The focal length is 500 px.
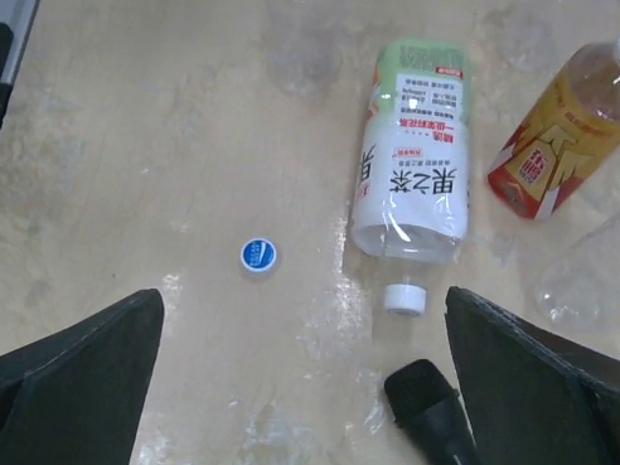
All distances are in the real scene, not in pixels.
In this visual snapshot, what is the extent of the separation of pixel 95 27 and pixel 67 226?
22.3 cm

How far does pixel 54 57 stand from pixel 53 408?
50.0cm

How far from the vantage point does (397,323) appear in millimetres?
394

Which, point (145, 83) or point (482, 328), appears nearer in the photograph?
point (482, 328)

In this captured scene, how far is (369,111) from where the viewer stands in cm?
39.8

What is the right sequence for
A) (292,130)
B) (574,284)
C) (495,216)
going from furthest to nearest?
1. (292,130)
2. (495,216)
3. (574,284)

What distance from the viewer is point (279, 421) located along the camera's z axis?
1.194ft

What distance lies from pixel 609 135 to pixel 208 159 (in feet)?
1.023

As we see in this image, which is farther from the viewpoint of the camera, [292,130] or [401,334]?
[292,130]

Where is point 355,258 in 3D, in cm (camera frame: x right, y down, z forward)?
(3.8, 2.2, 41.4)

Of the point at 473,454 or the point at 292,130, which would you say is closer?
the point at 473,454

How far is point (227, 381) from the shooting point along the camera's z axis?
1.228 ft

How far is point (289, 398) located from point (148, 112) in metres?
0.291

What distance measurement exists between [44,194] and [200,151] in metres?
0.141

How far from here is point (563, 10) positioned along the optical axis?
0.508 meters

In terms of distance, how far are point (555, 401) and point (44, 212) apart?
43.9cm

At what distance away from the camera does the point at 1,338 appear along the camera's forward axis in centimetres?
38.3

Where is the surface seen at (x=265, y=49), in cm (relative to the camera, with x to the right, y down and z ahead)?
(-4.5, -18.3, 49.8)

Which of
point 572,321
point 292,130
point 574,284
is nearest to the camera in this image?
point 574,284

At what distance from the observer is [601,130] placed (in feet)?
1.023

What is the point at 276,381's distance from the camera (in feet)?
1.231

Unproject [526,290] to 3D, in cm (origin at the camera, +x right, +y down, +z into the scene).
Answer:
(17.7, 4.8, 40.6)

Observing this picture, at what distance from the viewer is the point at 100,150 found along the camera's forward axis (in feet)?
1.476
